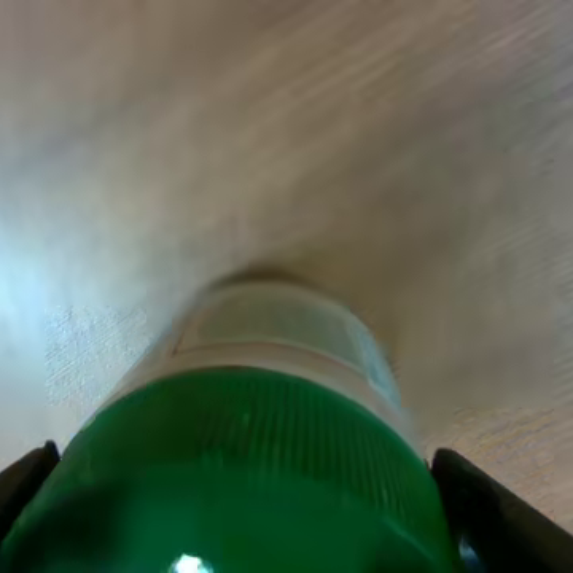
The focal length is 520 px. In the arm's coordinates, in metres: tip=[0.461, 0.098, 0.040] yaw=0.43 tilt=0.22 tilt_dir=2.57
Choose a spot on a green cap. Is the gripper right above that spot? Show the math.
Green cap: pixel (249, 463)
Going straight down, the gripper lands at: (266, 364)
Gap right in the picture: about 0.004 m
Gap up in the picture: about 0.019 m, after correcting for the viewing angle (in raw pixels, the point is below the landing spot)
Picture right, in the arm's axes = (cos(yaw), sin(yaw)) = (cos(0.43), sin(0.43)) = (0.909, 0.417)
Picture up, in the arm's axes = (-sin(yaw), cos(yaw)) = (-0.417, 0.909)
Move = gap right * picture right + gap up * picture up = 0.004 * (0.909, 0.417) + 0.019 * (-0.417, 0.909) = (-0.004, 0.019) m
Goal = tip + move = (0.461, 0.098) + (-0.004, 0.019) = (0.457, 0.117) m
Length of the move = sqrt((-0.004)^2 + 0.019^2) = 0.019 m
Lined up (within 0.02 m)? 0.019 < 0.02, so yes
